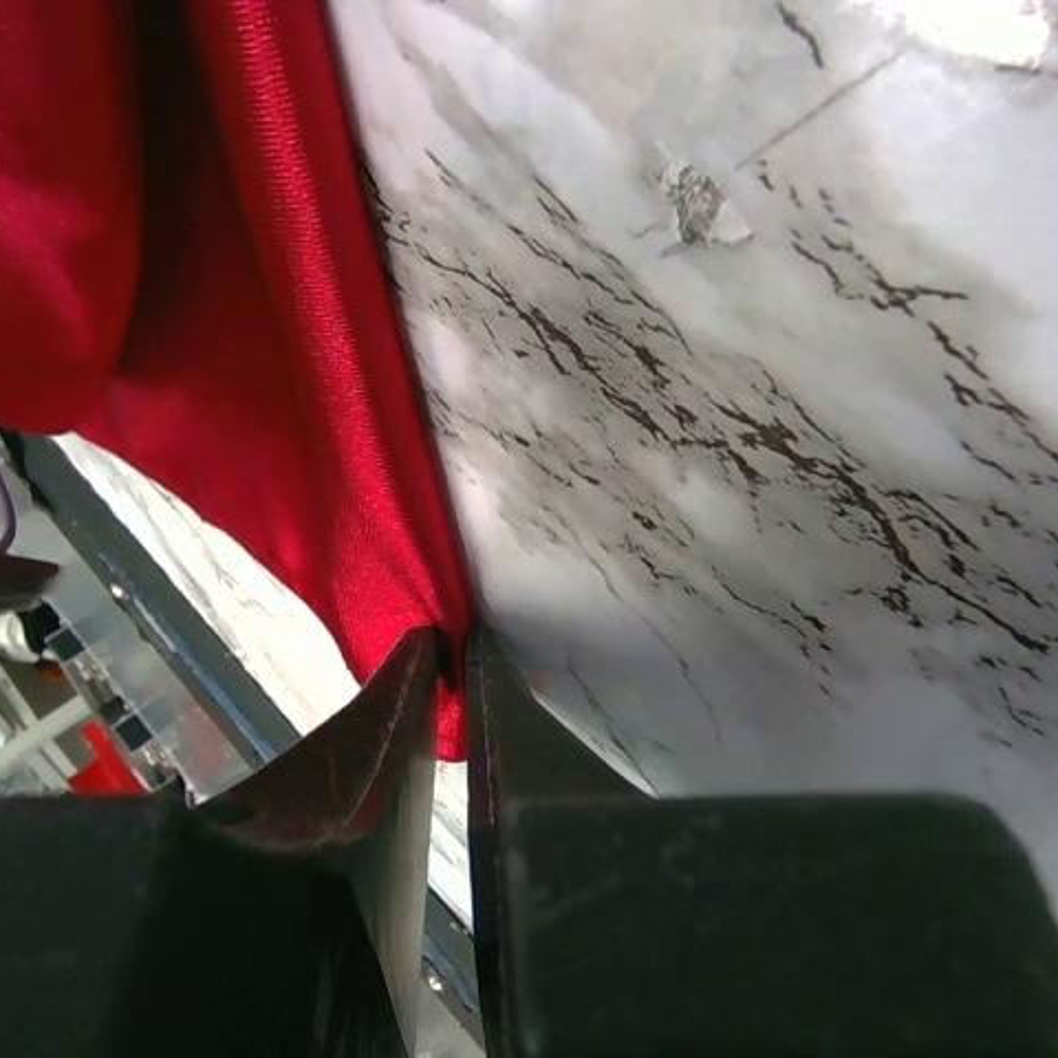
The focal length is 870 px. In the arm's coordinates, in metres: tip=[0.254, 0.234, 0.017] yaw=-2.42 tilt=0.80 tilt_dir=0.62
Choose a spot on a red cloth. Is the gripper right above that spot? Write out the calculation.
Red cloth: pixel (82, 210)
Spot straight below the gripper: (453, 647)
Offset right in the image ≈ -0.055 m
Offset up in the image ≈ 0.066 m
Image right, in the arm's axes = (cos(yaw), sin(yaw)) = (cos(-2.42), sin(-2.42)) = (-0.751, -0.661)
Image up, in the arm's axes = (-sin(yaw), cos(yaw)) = (0.661, -0.751)
Move = offset right × image right + offset up × image up = -0.055 × (-0.751, -0.661) + 0.066 × (0.661, -0.751) = (0.085, -0.013) m
Goal = tip + move = (0.254, 0.234) + (0.085, -0.013) = (0.339, 0.221) m
Distance to move = √(0.085² + (-0.013)²) = 0.086 m
Lined up (within 0.02 m)? 0.086 ≥ 0.02, so no
